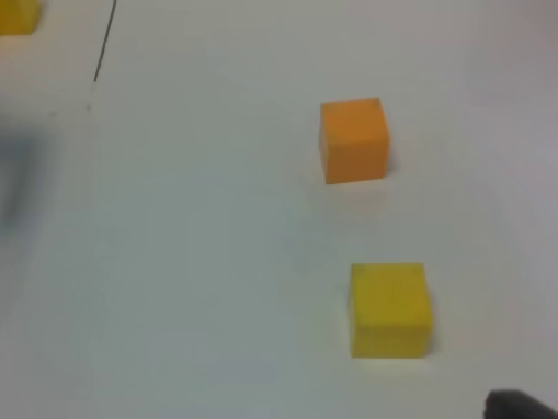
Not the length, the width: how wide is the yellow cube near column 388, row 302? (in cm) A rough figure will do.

4 cm.

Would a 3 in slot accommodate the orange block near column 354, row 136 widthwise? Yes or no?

Yes.

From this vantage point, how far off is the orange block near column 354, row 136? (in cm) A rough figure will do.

42 cm.

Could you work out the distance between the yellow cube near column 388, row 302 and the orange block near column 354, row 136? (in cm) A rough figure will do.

13 cm.

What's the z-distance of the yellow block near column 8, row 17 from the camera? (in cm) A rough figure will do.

55 cm.

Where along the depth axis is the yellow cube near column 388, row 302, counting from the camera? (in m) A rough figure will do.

0.34 m.

